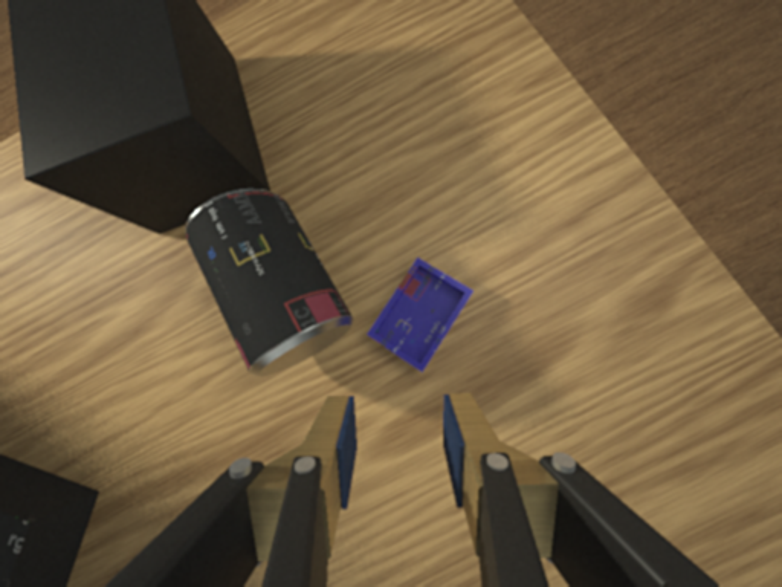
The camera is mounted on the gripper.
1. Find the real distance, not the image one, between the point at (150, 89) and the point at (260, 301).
about 14.5 centimeters
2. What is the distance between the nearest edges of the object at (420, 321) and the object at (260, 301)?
about 1.3 centimeters
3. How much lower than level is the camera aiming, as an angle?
about 79 degrees
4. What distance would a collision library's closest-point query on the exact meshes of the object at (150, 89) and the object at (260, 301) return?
about 3.4 centimeters
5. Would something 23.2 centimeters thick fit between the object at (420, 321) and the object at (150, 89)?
no
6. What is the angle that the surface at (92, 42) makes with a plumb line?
about 90 degrees
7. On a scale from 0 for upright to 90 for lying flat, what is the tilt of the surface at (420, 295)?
about 90 degrees
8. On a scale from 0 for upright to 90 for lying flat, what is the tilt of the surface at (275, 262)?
about 59 degrees
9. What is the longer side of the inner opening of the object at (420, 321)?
about 6.1 centimeters
